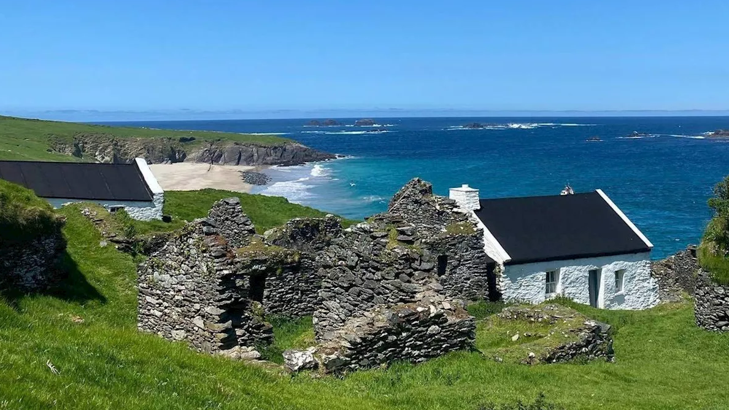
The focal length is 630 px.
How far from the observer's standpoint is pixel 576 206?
38.0 meters

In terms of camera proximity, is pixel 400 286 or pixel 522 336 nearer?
pixel 400 286

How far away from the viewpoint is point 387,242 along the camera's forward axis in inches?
590

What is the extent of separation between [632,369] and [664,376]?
798mm

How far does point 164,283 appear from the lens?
15518 millimetres

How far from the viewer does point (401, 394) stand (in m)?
12.1

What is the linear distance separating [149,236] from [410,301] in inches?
648

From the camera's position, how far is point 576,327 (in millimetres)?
18387

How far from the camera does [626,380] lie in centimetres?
1542

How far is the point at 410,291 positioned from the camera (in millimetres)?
14582

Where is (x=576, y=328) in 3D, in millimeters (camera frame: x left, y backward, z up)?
(-6214, -18294, -3624)

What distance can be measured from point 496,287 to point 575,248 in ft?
17.6

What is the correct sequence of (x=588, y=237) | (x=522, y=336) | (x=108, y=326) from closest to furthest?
(x=108, y=326) → (x=522, y=336) → (x=588, y=237)

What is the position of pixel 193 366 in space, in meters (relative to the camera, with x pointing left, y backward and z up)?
(2.84, -10.51, -2.69)

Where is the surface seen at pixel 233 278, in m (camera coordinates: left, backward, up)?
(2.96, -14.24, -1.66)

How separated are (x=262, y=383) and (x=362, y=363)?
327 cm

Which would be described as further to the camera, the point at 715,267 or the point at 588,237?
the point at 588,237

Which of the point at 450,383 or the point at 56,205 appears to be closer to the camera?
the point at 450,383

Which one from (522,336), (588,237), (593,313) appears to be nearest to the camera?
(522,336)

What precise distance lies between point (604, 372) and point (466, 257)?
14786 mm

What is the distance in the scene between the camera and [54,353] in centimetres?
888

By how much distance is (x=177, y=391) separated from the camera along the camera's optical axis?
8.55 m

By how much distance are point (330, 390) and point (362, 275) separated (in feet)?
13.1
